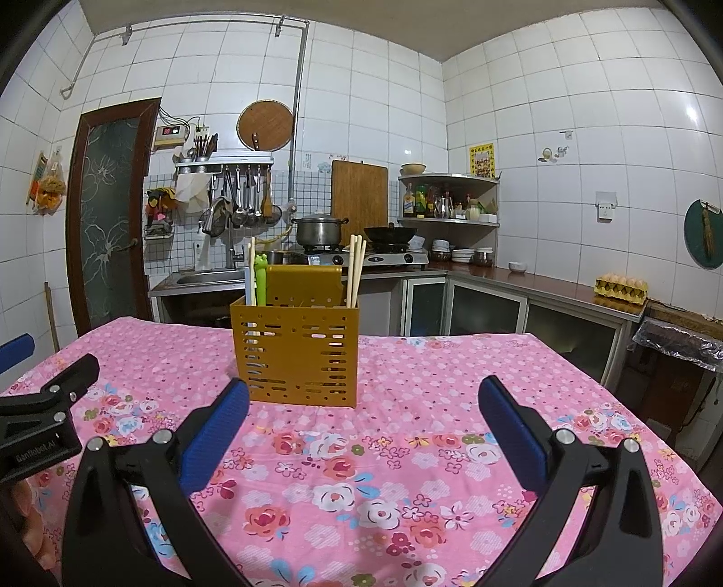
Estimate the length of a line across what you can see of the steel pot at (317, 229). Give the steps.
Physical size ≈ 17.0 cm
Edge pixels: (320, 213), (320, 246)
Size in pixels = 246 - 213 = 33 px
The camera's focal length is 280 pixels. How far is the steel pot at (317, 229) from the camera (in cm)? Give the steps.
Distance from the camera = focal length * physical size / size in pixels = 280 * 17.0 / 33 = 144.2 cm
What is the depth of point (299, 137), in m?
1.552
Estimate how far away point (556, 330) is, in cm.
101.1
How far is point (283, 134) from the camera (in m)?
1.475
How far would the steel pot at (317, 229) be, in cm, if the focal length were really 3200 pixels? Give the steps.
Distance from the camera = focal length * physical size / size in pixels = 3200 * 17.0 / 33 = 1648.5 cm
